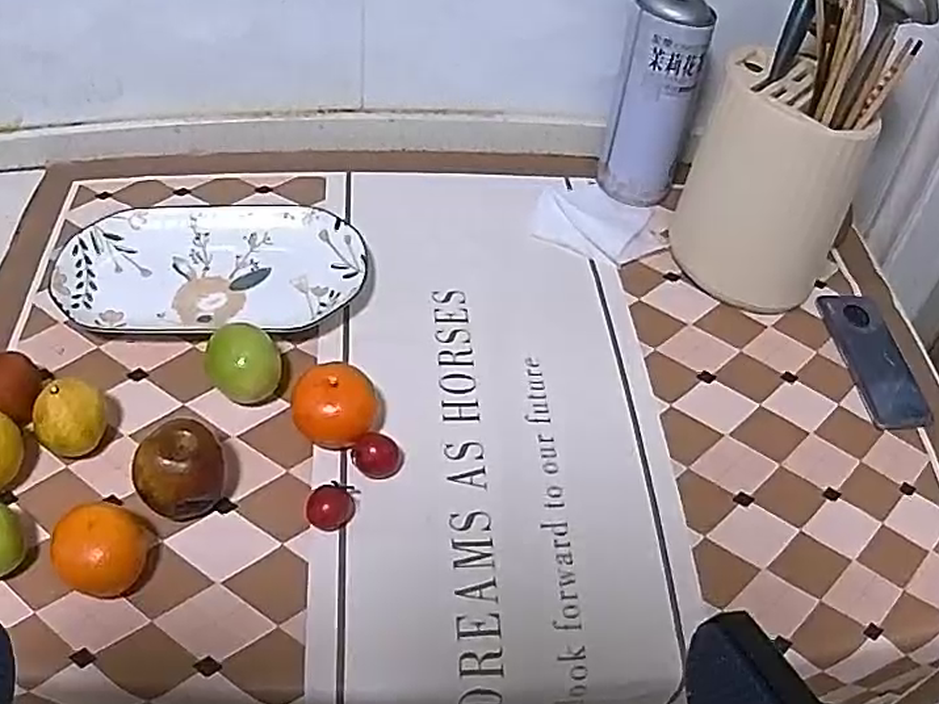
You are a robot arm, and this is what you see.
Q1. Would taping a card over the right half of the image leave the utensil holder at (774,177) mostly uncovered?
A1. no

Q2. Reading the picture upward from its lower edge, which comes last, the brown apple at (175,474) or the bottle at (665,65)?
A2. the bottle

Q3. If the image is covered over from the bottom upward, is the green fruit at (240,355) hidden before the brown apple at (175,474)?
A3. no

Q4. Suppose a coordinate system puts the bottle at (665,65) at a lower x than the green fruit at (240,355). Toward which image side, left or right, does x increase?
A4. left

